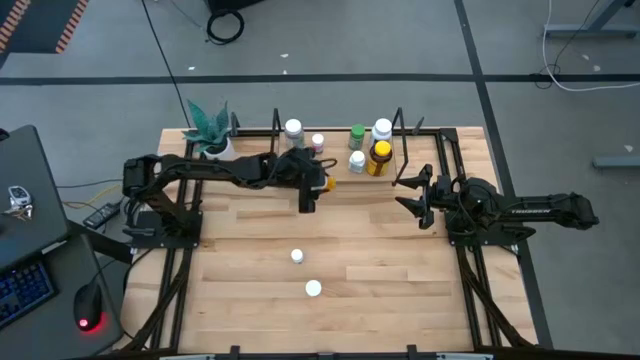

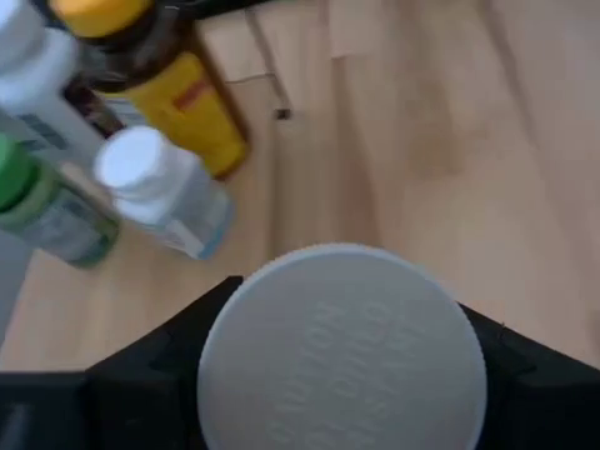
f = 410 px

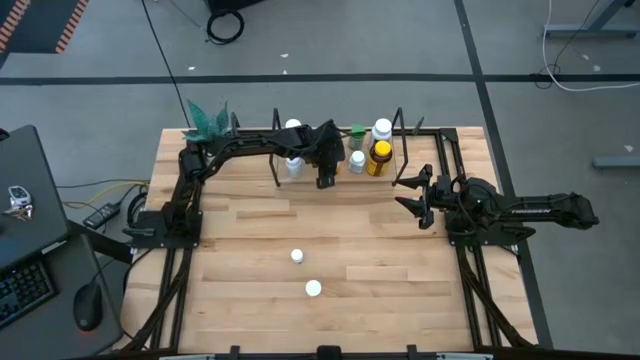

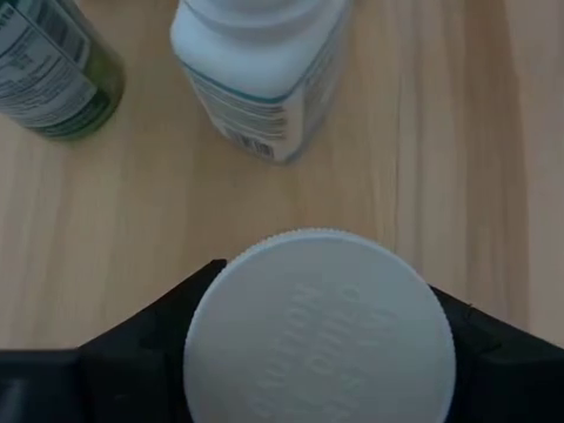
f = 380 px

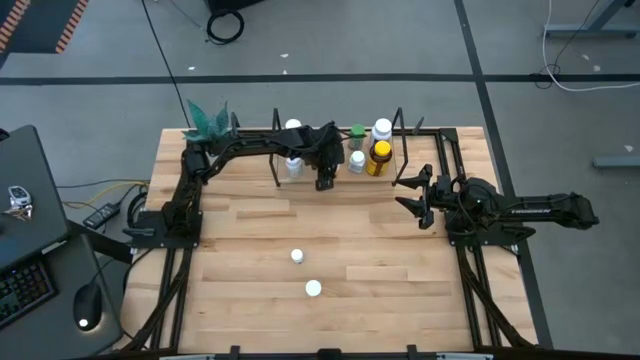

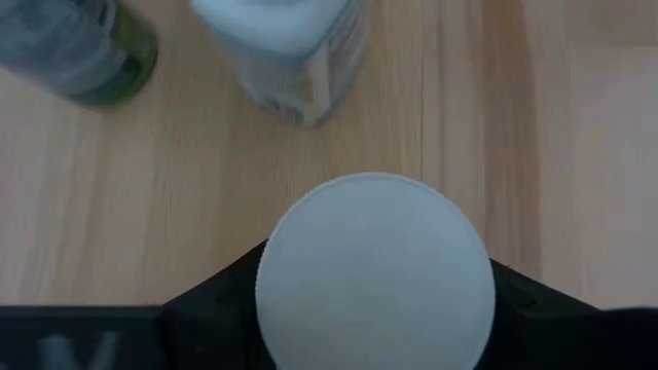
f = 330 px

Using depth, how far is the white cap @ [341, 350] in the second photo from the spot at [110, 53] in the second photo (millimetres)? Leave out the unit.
209
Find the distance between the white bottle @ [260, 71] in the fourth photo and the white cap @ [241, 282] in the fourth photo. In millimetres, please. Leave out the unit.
51
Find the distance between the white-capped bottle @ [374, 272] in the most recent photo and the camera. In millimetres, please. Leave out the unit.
61
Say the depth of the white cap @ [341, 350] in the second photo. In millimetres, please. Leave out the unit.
61
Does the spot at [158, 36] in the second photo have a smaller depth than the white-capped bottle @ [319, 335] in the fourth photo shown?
No.
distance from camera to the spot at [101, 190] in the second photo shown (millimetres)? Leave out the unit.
318
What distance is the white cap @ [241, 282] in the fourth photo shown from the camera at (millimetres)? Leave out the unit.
62
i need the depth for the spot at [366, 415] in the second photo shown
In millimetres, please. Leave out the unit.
61
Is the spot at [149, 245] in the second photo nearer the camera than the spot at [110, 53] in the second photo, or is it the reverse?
spot at [110, 53] in the second photo
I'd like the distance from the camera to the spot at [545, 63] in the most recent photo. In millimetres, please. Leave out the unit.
174
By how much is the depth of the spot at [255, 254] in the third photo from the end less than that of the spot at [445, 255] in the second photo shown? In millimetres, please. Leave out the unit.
209
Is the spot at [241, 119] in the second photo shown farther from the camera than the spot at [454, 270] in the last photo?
Yes.
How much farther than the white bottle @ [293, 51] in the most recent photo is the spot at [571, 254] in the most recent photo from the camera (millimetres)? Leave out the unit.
76
